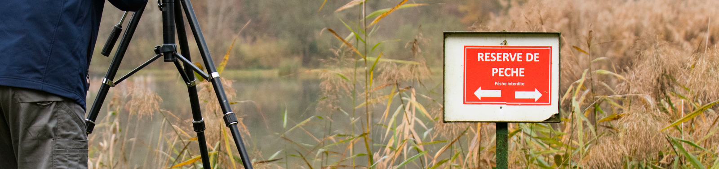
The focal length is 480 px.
the white sign frame depth from viewpoint (m):
1.66
the metal sign border depth from viewpoint (m):
1.67
the sign depth from viewpoint (m):
1.64
the spot at (468, 112) depth from viewpoint (m):
1.67
the spot at (335, 87) depth from viewpoint (m):
2.49
the spot at (2, 62) depth from viewpoint (m):
1.39
the spot at (459, 65) observed depth (m):
1.68
